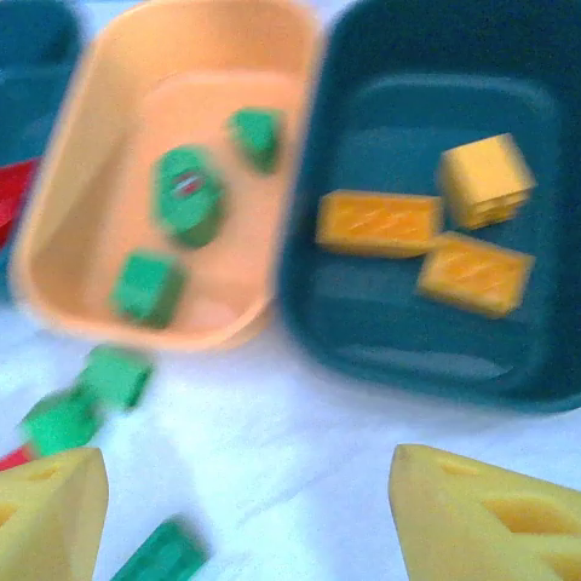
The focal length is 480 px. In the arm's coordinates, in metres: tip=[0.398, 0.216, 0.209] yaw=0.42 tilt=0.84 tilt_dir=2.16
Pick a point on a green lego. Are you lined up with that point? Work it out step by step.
Green lego: pixel (149, 285)
Going straight down, the gripper lands at: (310, 474)
Offset right in the picture ≈ -0.090 m
Offset up in the picture ≈ 0.112 m
Picture right, in the arm's axes = (cos(yaw), sin(yaw)) = (cos(0.42), sin(0.42)) = (0.913, 0.408)
Picture up, in the arm's axes = (-sin(yaw), cos(yaw)) = (-0.408, 0.913)
Move = offset right * picture right + offset up * picture up = -0.090 * (0.913, 0.408) + 0.112 * (-0.408, 0.913) = (-0.128, 0.066) m
New position = tip + move = (0.398, 0.216) + (-0.128, 0.066) = (0.270, 0.282) m
Distance to move = sqrt((-0.128)^2 + 0.066^2) = 0.144 m
Lined up (within 0.02 m)? 0.144 >= 0.02, so no
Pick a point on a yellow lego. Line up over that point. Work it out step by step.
Yellow lego: pixel (484, 178)
Going straight down, the gripper lands at: (310, 474)
Offset right in the picture ≈ 0.112 m
Offset up in the picture ≈ 0.157 m
Picture right, in the arm's axes = (cos(yaw), sin(yaw)) = (cos(0.42), sin(0.42)) = (0.913, 0.408)
Picture up, in the arm's axes = (-sin(yaw), cos(yaw)) = (-0.408, 0.913)
Move = offset right * picture right + offset up * picture up = 0.112 * (0.913, 0.408) + 0.157 * (-0.408, 0.913) = (0.038, 0.189) m
New position = tip + move = (0.398, 0.216) + (0.038, 0.189) = (0.436, 0.405) m
Distance to move = sqrt(0.038^2 + 0.189^2) = 0.193 m
Lined up before the move (within 0.02 m)? 0.193 >= 0.02, so no
